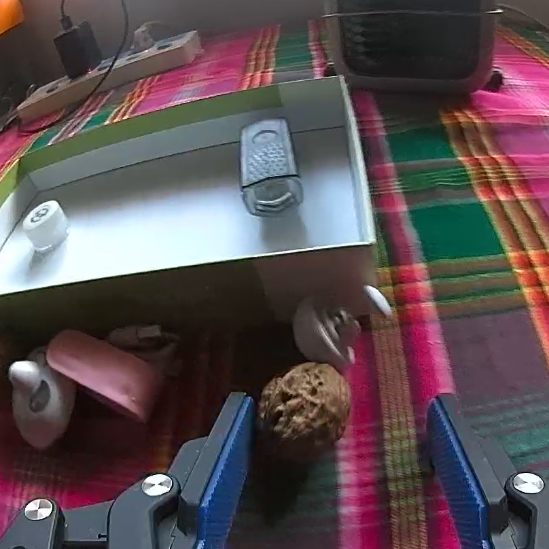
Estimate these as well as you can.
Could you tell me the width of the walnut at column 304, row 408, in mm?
25 mm.
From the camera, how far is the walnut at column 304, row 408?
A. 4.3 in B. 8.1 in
A. 4.3 in
